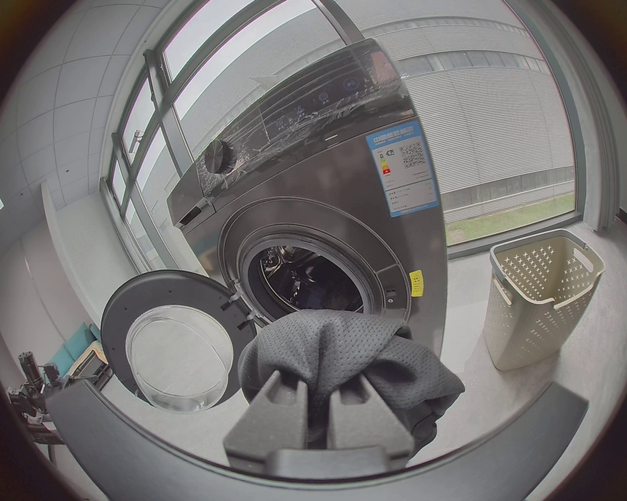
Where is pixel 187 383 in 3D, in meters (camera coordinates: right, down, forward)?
(-0.365, 0.385, 0.330)

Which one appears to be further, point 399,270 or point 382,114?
point 399,270

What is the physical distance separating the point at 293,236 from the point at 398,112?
0.238m

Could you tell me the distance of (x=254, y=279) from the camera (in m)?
0.429

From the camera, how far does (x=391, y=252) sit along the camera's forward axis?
242 mm

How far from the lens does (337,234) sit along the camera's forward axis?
0.867 feet

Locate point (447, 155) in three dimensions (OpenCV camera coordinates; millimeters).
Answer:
(692, -491, 671)

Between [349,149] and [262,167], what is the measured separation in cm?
13.0

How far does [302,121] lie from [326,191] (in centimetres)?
9.9

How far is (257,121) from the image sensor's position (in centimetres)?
20.5

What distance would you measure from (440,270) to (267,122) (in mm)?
334

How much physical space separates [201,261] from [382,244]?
476 millimetres

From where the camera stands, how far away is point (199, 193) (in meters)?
0.300

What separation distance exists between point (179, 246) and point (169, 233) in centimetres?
23.6

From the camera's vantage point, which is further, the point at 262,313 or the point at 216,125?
the point at 216,125

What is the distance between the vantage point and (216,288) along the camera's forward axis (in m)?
0.396

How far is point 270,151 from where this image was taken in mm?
216

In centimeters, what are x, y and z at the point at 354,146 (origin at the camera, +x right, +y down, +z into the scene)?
(4.9, -12.7, 18.8)

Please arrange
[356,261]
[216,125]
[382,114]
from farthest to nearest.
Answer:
[216,125]
[356,261]
[382,114]

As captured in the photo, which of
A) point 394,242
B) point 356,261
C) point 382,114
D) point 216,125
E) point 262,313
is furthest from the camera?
point 216,125

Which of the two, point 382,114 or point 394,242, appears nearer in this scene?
point 382,114

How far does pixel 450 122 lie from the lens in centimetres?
57.9

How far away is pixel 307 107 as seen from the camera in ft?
0.570
